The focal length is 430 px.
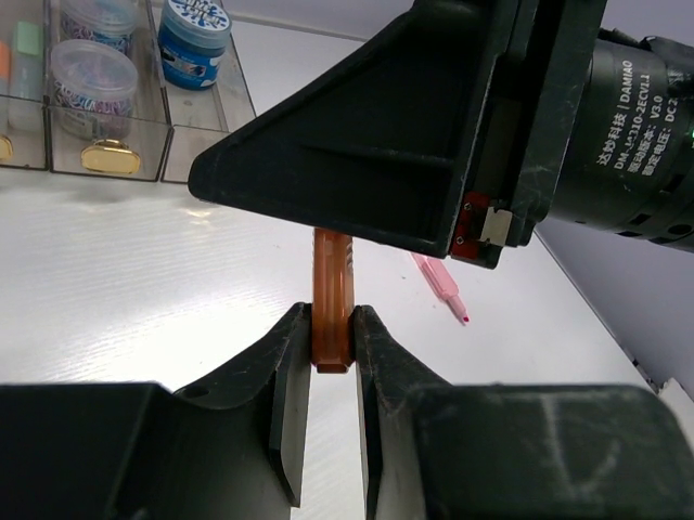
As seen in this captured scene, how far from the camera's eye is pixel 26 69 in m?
0.34

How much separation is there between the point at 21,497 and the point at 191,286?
314 mm

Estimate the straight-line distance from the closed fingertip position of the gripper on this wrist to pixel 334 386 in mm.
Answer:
200

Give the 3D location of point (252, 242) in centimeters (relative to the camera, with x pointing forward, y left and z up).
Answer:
(37.9, 8.7, 2.1)

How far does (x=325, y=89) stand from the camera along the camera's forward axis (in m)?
0.12

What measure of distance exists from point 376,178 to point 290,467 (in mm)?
76

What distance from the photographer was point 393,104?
0.378 feet

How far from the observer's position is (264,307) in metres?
0.35

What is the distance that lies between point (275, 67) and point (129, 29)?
199mm

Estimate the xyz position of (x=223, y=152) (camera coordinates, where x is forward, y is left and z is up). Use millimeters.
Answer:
(121, 36, 33)

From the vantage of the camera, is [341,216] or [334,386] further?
[334,386]

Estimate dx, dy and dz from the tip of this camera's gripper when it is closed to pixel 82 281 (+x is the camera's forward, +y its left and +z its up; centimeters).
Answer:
(14.1, 17.8, 0.6)

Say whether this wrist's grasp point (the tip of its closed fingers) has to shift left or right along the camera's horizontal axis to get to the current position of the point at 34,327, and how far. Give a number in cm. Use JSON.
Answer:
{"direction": "left", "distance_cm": 19.0}

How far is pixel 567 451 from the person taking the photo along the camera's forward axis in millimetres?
31

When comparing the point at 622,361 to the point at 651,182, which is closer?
the point at 651,182

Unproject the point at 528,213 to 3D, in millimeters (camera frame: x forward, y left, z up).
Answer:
(105, -44, 13)

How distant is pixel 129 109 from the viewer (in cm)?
34.9

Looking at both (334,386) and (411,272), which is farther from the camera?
(411,272)

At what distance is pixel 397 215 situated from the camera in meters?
0.11

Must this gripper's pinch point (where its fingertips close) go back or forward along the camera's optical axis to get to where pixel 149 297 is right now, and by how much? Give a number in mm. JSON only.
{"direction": "forward", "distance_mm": 158}

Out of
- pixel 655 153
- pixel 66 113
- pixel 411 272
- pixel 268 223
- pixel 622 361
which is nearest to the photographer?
pixel 655 153

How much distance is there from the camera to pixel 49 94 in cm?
33.1

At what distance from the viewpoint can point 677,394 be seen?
23.04 inches

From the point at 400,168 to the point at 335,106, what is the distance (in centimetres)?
2.5

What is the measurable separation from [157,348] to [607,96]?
11.32 inches

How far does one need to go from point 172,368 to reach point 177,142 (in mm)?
175

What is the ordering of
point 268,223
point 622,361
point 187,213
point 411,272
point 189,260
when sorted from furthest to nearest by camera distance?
point 622,361 > point 411,272 > point 268,223 > point 187,213 > point 189,260
